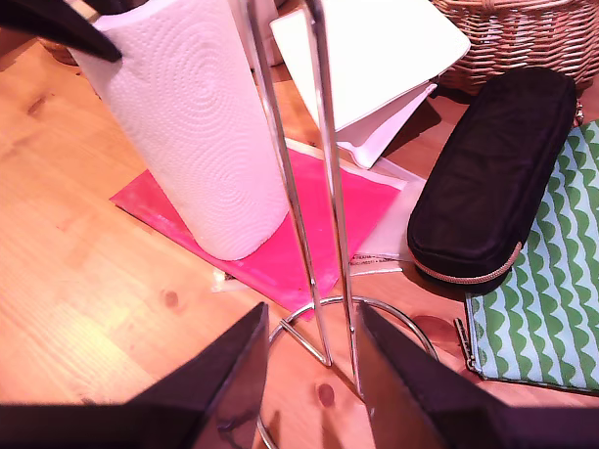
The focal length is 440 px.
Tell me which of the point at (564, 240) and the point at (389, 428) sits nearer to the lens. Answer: Closer: the point at (389, 428)
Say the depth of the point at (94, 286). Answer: 408 millimeters, roughly.
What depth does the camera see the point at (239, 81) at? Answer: Roughly 296 millimeters.
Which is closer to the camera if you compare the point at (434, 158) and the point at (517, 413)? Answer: The point at (517, 413) is closer to the camera.
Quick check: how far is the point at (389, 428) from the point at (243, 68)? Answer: They're about 256 millimeters apart.
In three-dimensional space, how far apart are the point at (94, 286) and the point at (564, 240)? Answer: About 399 millimeters, straight-line.
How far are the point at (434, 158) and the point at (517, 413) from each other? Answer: Roughly 416 millimeters.
